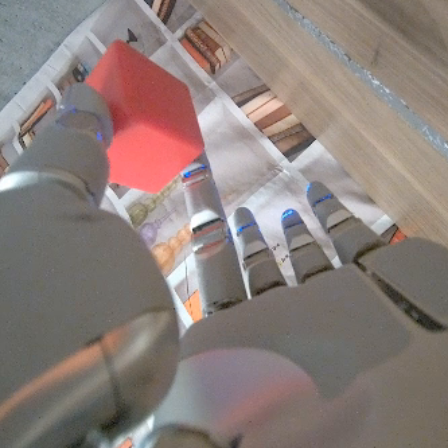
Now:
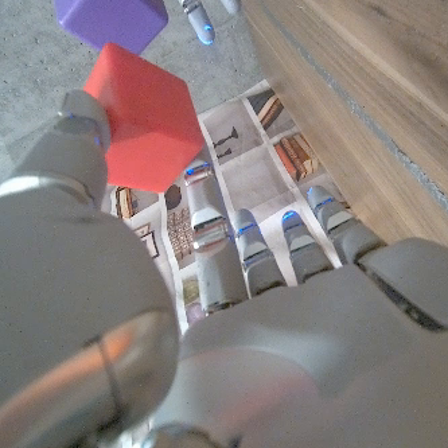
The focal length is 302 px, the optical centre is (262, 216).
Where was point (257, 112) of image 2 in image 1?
[150, 4]
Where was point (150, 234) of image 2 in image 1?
hidden
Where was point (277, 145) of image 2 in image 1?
[183, 40]
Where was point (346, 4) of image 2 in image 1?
out of view
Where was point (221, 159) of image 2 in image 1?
hidden
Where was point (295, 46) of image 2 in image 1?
out of view
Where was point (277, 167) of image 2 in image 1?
[189, 65]
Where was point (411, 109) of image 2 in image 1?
out of view
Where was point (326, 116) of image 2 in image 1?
out of view
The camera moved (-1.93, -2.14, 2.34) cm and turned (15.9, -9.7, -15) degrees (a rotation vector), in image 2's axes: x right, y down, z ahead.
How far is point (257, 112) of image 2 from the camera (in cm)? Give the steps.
Match in image 1: (150, 4)
Lens distortion: small, but non-square pixels can throw off triangulation
Depth by eye ≈ 85.0 cm
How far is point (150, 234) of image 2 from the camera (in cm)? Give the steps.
Match in image 1: hidden, so can't triangulate
Depth by eye ≈ 73.3 cm
